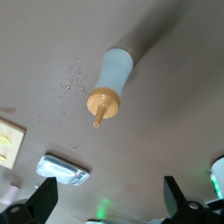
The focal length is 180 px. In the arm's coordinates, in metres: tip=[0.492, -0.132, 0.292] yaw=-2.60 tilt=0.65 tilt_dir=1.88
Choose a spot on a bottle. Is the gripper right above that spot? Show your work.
Bottle: pixel (111, 81)
Where the gripper would land: (140, 45)
Offset right in the image ≈ -0.038 m
Offset up in the image ≈ -0.017 m
Image right, in the arm's axes = (cos(yaw), sin(yaw)) = (cos(-2.60), sin(-2.60)) = (-0.857, -0.516)
Image up, in the arm's axes = (-sin(yaw), cos(yaw)) = (0.516, -0.857)
Move = offset right × image right + offset up × image up = -0.038 × (-0.857, -0.516) + (-0.017) × (0.516, -0.857) = (0.024, 0.034) m
Target = tip + move = (0.492, -0.132) + (0.024, 0.034) = (0.516, -0.098) m
Distance to move = √(0.024² + 0.034²) = 0.042 m
Lined up (within 0.02 m)? 0.042 ≥ 0.02, so no
